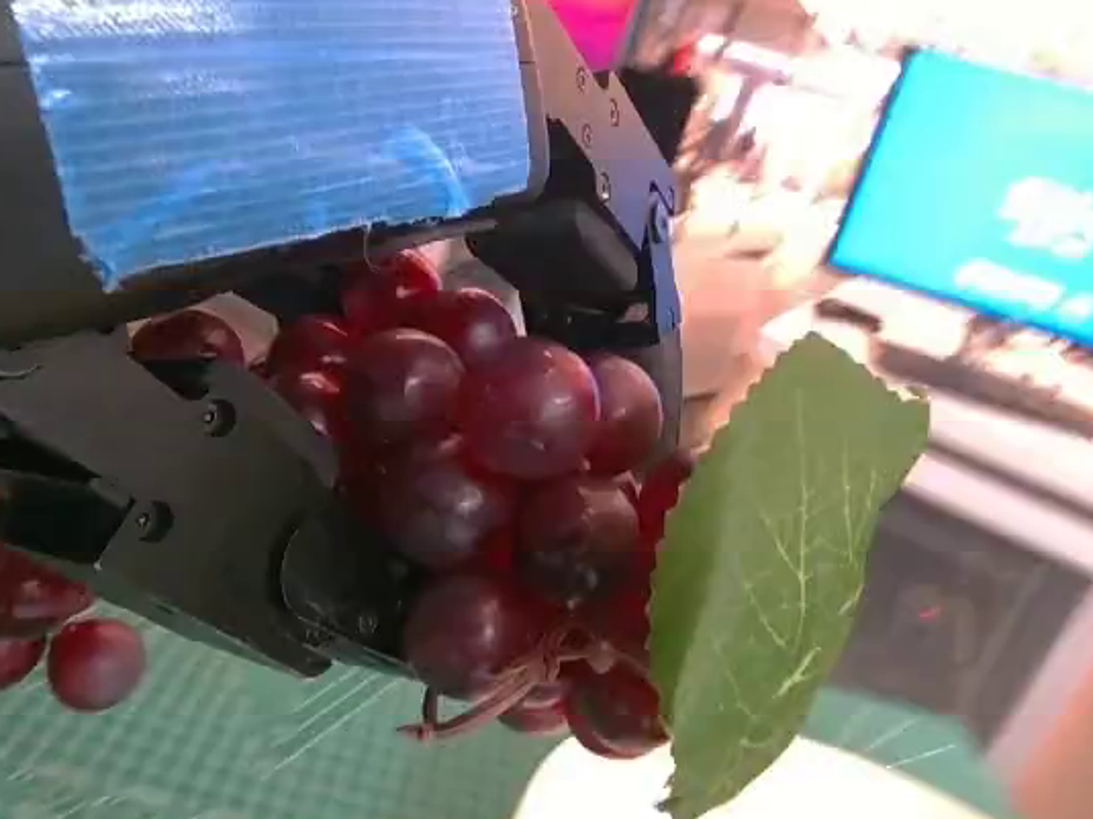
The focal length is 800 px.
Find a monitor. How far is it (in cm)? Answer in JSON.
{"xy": [1026, 201], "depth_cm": 118.3}
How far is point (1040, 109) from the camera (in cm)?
115.2
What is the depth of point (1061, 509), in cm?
111.7
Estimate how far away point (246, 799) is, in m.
0.294
